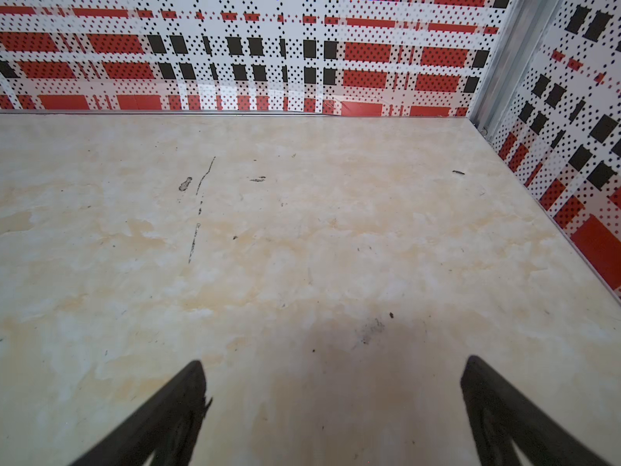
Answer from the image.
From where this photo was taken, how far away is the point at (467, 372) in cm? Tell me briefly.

The depth is 9.5 cm.

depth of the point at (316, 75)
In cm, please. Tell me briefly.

Depth: 40.3 cm.

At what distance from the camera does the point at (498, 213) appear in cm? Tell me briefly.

The depth is 25.4 cm.

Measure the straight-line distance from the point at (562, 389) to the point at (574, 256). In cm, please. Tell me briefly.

Best guess: 12.5 cm.

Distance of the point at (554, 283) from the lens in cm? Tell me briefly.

It's 20.2 cm away.

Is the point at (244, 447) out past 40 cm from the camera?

no

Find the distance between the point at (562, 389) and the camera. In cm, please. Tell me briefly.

Depth: 15.5 cm.

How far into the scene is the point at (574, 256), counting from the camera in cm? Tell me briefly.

Estimated at 21.7 cm.

